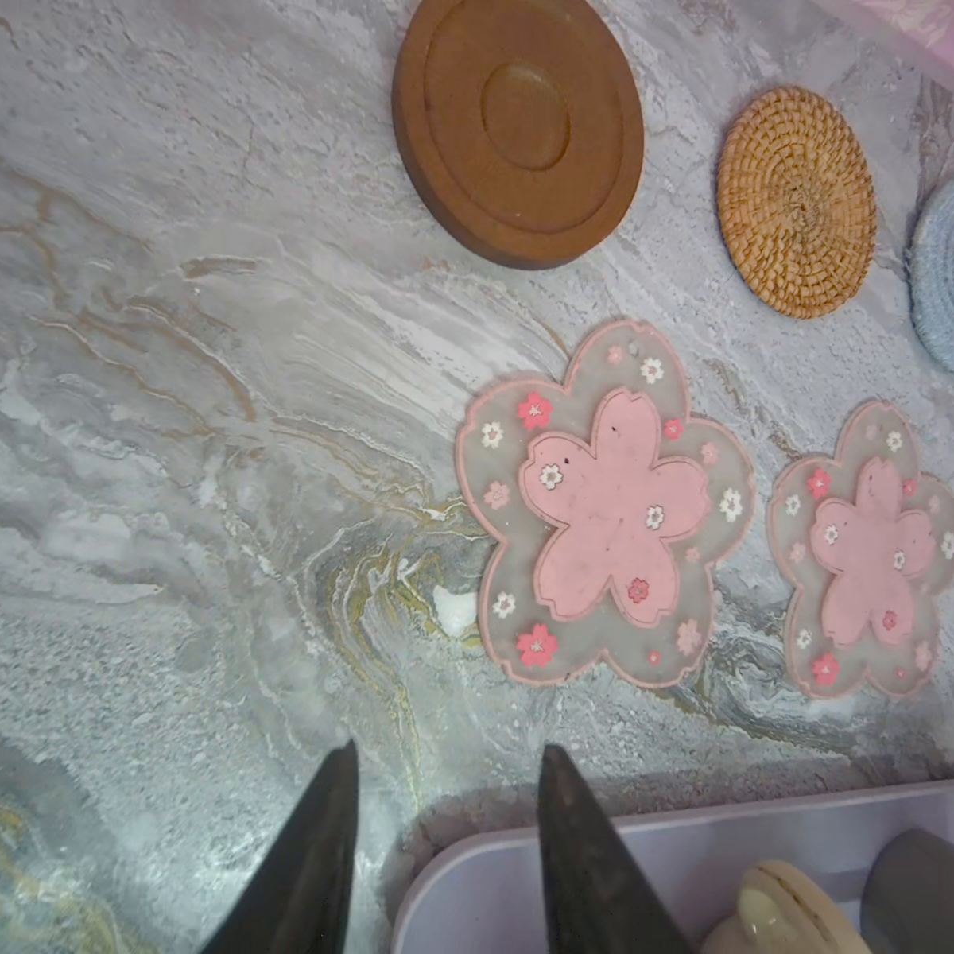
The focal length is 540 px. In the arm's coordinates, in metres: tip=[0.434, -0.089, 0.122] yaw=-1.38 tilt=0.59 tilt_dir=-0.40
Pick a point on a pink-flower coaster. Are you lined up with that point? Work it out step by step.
Pink-flower coaster: pixel (606, 485)
Going straight down, the gripper lands at: (336, 620)
Gap right in the picture ≈ 0.117 m
Gap up in the picture ≈ 0.046 m
Picture right, in the arm's axes = (cos(yaw), sin(yaw)) = (cos(-1.38), sin(-1.38)) = (0.190, -0.982)
Picture up, in the arm's axes = (-sin(yaw), cos(yaw)) = (0.982, 0.190)
Move = gap right × picture right + gap up × picture up = 0.117 × (0.190, -0.982) + 0.046 × (0.982, 0.190) = (0.067, -0.106) m
New position = tip + move = (0.434, -0.089) + (0.067, -0.106) = (0.501, -0.195) m
Length of the move = √(0.067² + (-0.106)²) = 0.125 m
Lined up (within 0.02 m)? 0.125 ≥ 0.02, so no
